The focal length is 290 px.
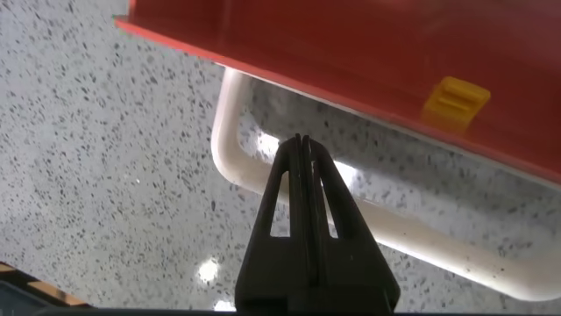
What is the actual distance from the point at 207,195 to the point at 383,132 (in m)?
0.107

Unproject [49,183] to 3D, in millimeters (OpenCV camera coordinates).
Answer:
(-163, 16, 201)

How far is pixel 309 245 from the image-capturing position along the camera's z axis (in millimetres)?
78

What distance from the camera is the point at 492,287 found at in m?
0.151

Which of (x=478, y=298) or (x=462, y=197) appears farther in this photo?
(x=478, y=298)

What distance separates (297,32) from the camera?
0.131 metres

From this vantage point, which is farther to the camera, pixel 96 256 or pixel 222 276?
pixel 96 256

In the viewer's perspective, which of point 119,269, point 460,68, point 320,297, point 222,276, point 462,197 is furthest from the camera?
point 119,269

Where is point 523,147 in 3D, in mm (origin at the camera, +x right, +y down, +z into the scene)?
(106, -6, 122)

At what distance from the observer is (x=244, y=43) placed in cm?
13.2

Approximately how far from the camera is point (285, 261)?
2.89 inches

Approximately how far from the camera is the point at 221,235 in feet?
0.607

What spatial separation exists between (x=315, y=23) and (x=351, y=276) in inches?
4.25

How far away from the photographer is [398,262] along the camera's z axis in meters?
0.164

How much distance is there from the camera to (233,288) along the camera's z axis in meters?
0.201

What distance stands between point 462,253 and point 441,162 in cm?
5.0

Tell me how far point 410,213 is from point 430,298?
0.060 m
